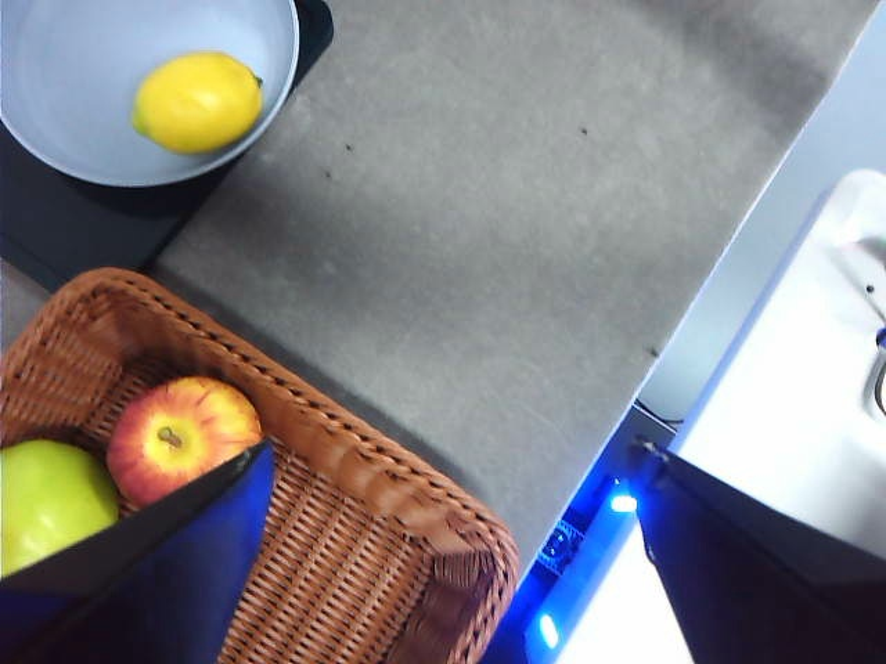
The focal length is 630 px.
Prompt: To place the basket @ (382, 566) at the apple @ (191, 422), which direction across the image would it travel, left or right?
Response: left

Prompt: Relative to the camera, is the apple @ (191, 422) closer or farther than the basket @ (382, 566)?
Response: farther

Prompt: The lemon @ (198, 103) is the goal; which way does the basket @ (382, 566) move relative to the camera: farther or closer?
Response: farther

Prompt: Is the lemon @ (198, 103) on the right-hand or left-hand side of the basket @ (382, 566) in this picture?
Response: left

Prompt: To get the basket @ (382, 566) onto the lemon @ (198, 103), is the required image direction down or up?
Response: up

